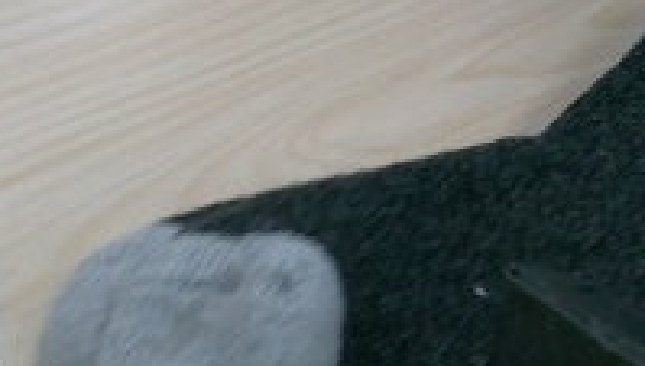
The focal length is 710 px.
1. How far from the camera would you say the spot at x=633, y=95 is in millimeters? Reply in plain English.
The z-distance from the camera to the spot at x=633, y=95 is 245 millimetres.
2. Check the photo: how much farther is the spot at x=432, y=225 than the spot at x=118, y=338 in millimeters? Reply in plain English.
The difference in camera distance, the spot at x=432, y=225 minus the spot at x=118, y=338, is 40 millimetres.
3. Work out whether the spot at x=400, y=354 or the spot at x=309, y=160 is the more distant one. Reply in plain English.
Between the spot at x=309, y=160 and the spot at x=400, y=354, the one that lies farther from the camera is the spot at x=309, y=160.
4. Is it the spot at x=562, y=59 or the spot at x=251, y=98 that's closer to the camera? Reply in plain English.
Of the spot at x=562, y=59 and the spot at x=251, y=98, the shallower in depth is the spot at x=251, y=98.
5. Compute the norm of the vector from the spot at x=400, y=354 to the spot at x=118, y=338. Give it in millimeters. Reply in plain English.
The actual distance between the spot at x=400, y=354 and the spot at x=118, y=338 is close to 58 millimetres.
6. Not the pixel distance, the real one: how far is the spot at x=562, y=59 from the spot at x=309, y=160 in millimeters? Reply in plain English.
The actual distance between the spot at x=562, y=59 and the spot at x=309, y=160 is close to 139 millimetres.
